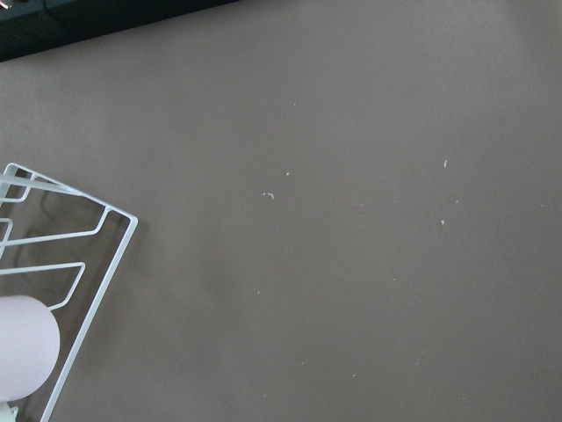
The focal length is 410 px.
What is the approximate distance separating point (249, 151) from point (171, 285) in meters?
0.145

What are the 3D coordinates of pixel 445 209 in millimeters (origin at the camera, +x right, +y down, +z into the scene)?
(152, -3, 378)

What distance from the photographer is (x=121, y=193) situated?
388 millimetres

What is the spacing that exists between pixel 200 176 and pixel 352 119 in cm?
15.3

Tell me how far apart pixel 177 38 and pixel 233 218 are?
18.3 centimetres

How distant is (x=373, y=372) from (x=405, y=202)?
0.158 metres

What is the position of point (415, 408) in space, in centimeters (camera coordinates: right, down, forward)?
(12.1, 17.6, 36.8)

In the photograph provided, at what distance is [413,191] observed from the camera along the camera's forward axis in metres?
0.379

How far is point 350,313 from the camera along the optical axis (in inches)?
14.77

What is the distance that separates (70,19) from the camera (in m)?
0.372

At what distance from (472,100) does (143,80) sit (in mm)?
313

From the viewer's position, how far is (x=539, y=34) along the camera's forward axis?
38.4 cm

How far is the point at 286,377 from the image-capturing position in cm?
37.4

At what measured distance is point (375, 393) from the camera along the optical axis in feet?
1.215

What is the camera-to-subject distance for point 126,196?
388 millimetres

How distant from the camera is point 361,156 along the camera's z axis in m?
0.383

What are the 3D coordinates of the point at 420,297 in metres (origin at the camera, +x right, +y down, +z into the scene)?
(0.127, 0.077, 0.374)

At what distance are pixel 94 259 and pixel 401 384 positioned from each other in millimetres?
307

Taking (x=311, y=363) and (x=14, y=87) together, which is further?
(x=14, y=87)
